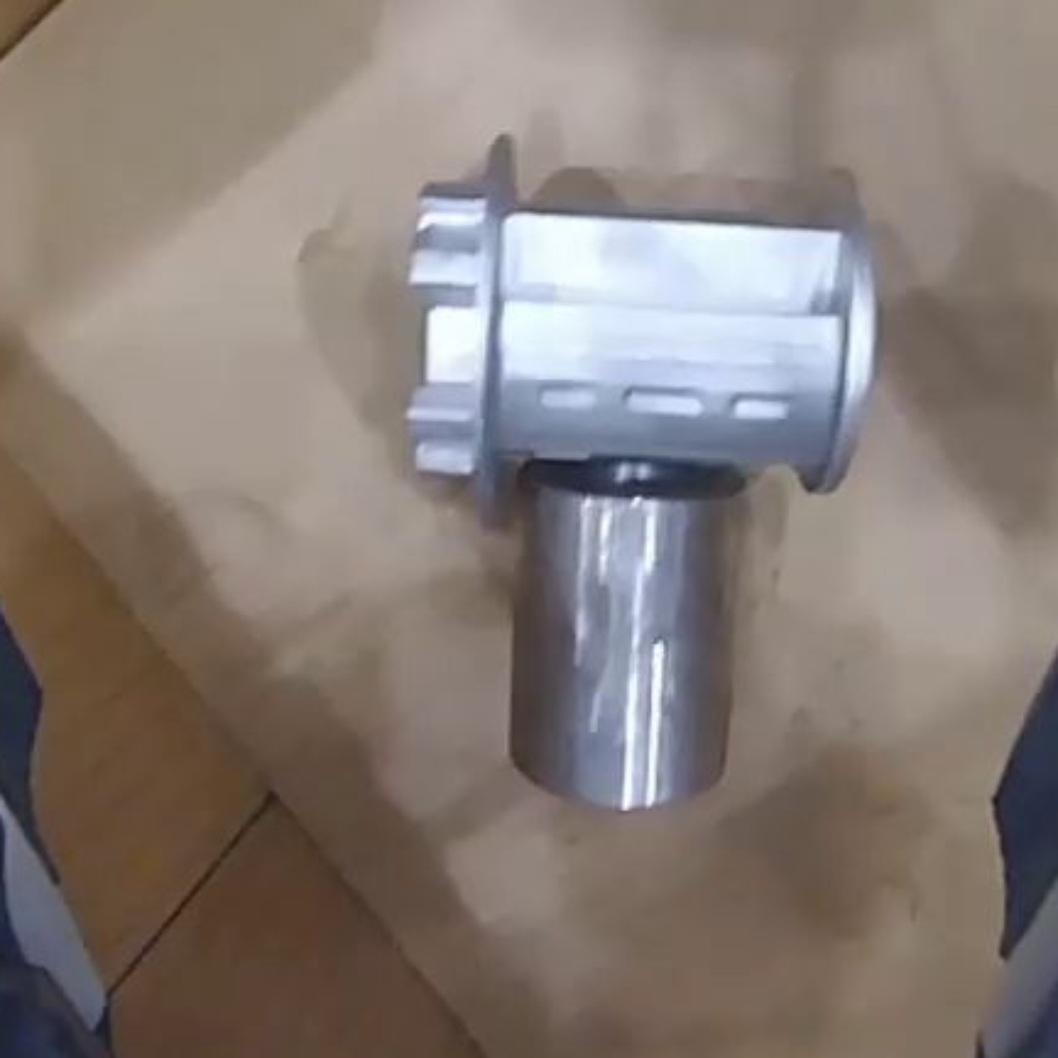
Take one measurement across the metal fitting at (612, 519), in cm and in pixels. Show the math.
Real span: about 9.1 cm
Edge pixels: (574, 797), (655, 217)
Apparent span = sqrt((655 - 574)^2 + (797 - 217)^2) = 586 px
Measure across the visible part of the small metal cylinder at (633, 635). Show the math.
Real span: about 3.4 cm
Edge pixels: (516, 631), (731, 640)
Apparent span = sqrt((731 - 516)^2 + (640 - 631)^2) = 215 px
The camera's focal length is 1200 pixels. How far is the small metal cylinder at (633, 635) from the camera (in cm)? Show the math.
Distance = focal length * real span / apparent span = 1200 * 3.4 / 215 = 19.0 cm
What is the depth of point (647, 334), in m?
0.16
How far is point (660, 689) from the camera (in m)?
0.18
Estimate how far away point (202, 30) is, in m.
0.21
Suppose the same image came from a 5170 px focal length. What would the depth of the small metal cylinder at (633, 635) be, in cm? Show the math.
Distance = focal length * real span / apparent span = 5170 * 3.4 / 215 = 81.8 cm
